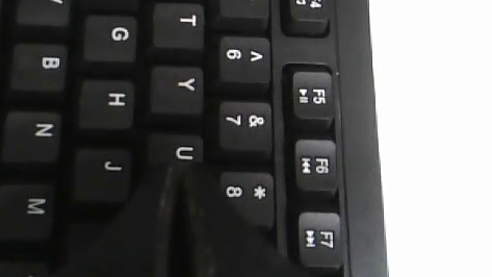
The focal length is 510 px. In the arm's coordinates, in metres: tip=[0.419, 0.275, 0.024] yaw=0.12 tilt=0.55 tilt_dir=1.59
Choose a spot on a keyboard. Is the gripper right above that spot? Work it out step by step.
Keyboard: at (95, 19)
Going straight down, the gripper lands at: (172, 223)
Gap right in the image ≈ -0.023 m
Gap up in the image ≈ 0.056 m
Image right, in the arm's axes = (cos(yaw), sin(yaw)) = (cos(0.12), sin(0.12)) = (0.993, 0.120)
Image up, in the arm's axes = (-sin(yaw), cos(yaw)) = (-0.120, 0.993)
Move = gap right × image right + gap up × image up = -0.023 × (0.993, 0.120) + 0.056 × (-0.120, 0.993) = (-0.030, 0.053) m
Target = tip + move = (0.419, 0.275) + (-0.030, 0.053) = (0.389, 0.328) m
Length of the move = √((-0.030)² + 0.053²) = 0.061 m
Lined up (within 0.02 m)? 0.061 ≥ 0.02, so no
